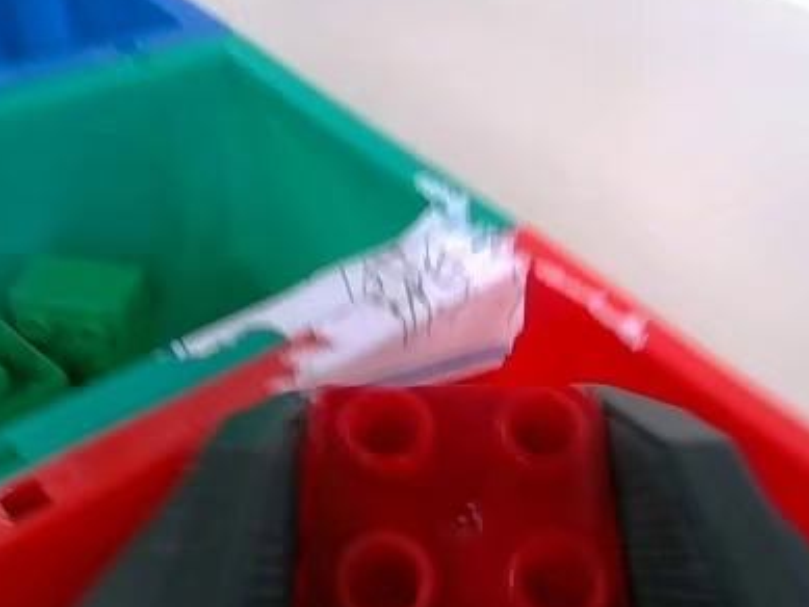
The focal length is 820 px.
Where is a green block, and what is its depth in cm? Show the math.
Pixel: (86, 310)
Opposite edges: (13, 319), (150, 319)
Size in the image = 150 - 13 = 137 px
Physical size: about 3.6 cm
Distance = focal length * physical size / size in the image = 820 * 3.6 / 137 = 21.5 cm
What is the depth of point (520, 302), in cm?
18.3
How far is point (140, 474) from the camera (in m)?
0.135
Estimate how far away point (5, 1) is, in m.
0.308
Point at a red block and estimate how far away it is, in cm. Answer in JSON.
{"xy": [464, 591], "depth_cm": 7.7}
